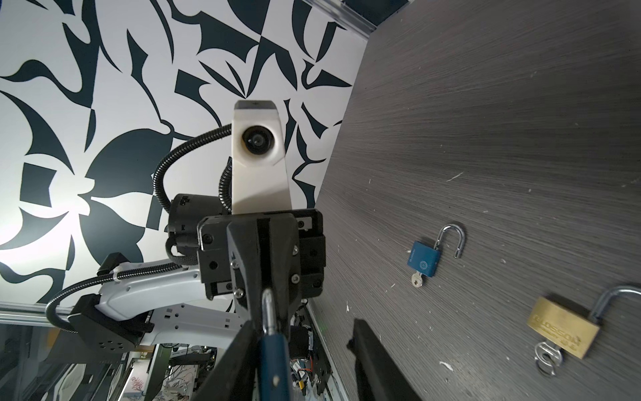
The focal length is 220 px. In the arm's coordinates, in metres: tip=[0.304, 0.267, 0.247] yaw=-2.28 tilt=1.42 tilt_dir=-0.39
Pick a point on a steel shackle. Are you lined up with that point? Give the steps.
Steel shackle: pixel (267, 309)
Where the gripper would land if it went straight down: (303, 331)
Error right in the picture ≈ -0.008 m
Error up in the picture ≈ 0.010 m
Picture right, in the arm's axes = (cos(yaw), sin(yaw)) = (cos(-2.28), sin(-2.28)) = (-0.651, -0.759)
Picture up, in the arm's axes = (-sin(yaw), cos(yaw)) = (0.759, -0.651)
Move = error right × picture right + error up × picture up = -0.008 × (-0.651, -0.759) + 0.010 × (0.759, -0.651) = (0.013, 0.000) m
Target = tip + move = (0.304, 0.267) + (0.013, 0.000) = (0.317, 0.267) m
Distance to move = √(0.013² + 0.000²) = 0.013 m
Lined up (within 0.02 m)? 0.013 < 0.02, so yes
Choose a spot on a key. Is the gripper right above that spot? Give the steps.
Key: pixel (416, 280)
Where the gripper would land if it went straight down: (303, 331)
Error right in the picture ≈ -0.105 m (measured in the arm's xy plane; from this camera angle, the point appears right of the landing spot)
Error up in the picture ≈ 0.110 m
Picture right, in the arm's axes = (cos(yaw), sin(yaw)) = (cos(-2.28), sin(-2.28)) = (-0.651, -0.759)
Picture up, in the arm's axes = (-sin(yaw), cos(yaw)) = (0.759, -0.651)
Move = error right × picture right + error up × picture up = -0.105 × (-0.651, -0.759) + 0.110 × (0.759, -0.651) = (0.152, 0.008) m
Target = tip + move = (0.304, 0.267) + (0.152, 0.008) = (0.456, 0.275) m
Distance to move = √(0.152² + 0.008²) = 0.152 m
Lined up (within 0.02 m)? 0.152 ≥ 0.02, so no
